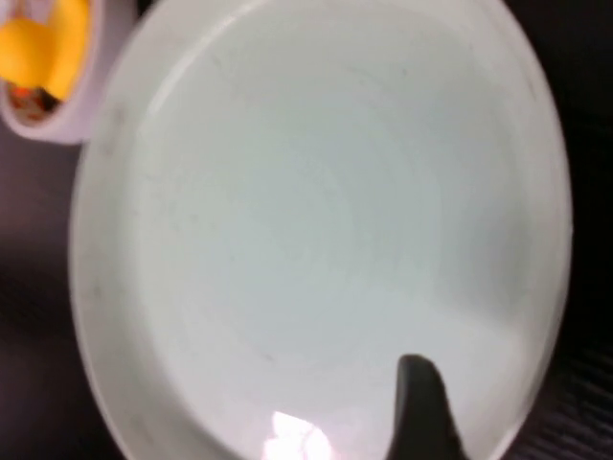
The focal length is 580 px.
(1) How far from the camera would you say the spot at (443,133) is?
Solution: I'd say 174 millimetres.
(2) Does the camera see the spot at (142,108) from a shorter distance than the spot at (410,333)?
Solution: No.
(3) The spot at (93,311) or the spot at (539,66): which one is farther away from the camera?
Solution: The spot at (93,311) lies farther out.
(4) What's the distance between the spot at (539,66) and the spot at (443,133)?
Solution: Somewhere around 31 millimetres.
